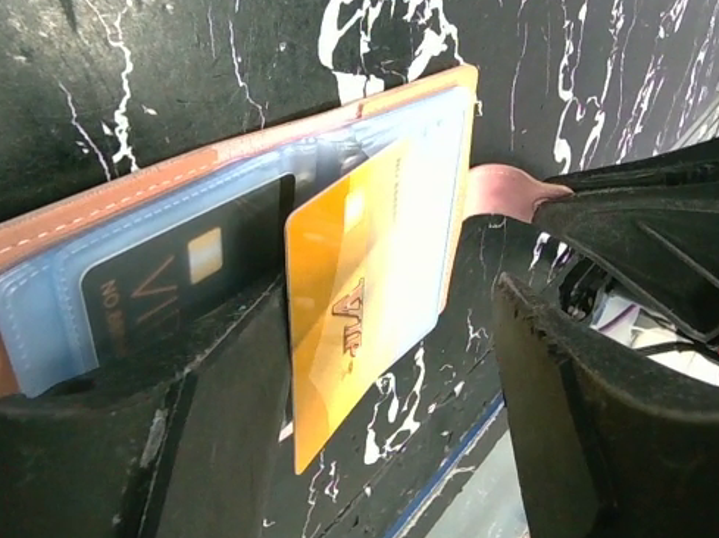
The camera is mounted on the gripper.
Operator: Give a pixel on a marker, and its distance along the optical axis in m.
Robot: There isn't a marker in this view.
Operator: Give a pixel on a dark credit card, and its distance along the optical axis in m.
Robot: (181, 278), 0.12 m
Operator: Locate an orange-gold credit card and estimate the distance from the camera (m).
Robot: (365, 278), 0.16 m
